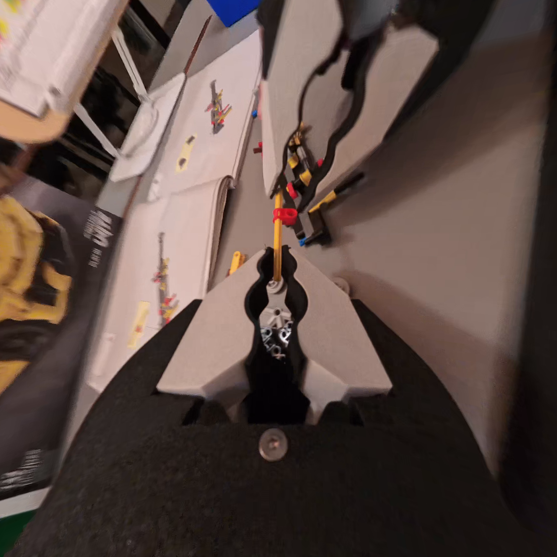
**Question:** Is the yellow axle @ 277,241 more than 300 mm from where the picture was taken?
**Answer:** No

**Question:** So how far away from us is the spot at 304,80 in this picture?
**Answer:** 116 mm

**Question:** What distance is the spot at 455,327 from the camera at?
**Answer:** 125 mm

